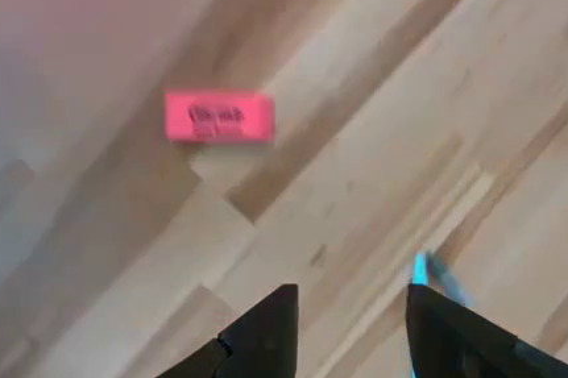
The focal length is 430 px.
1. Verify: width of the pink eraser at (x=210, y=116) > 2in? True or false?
false
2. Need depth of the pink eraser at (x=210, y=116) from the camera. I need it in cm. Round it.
Its depth is about 20cm.
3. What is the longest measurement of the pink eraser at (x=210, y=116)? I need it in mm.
around 51mm
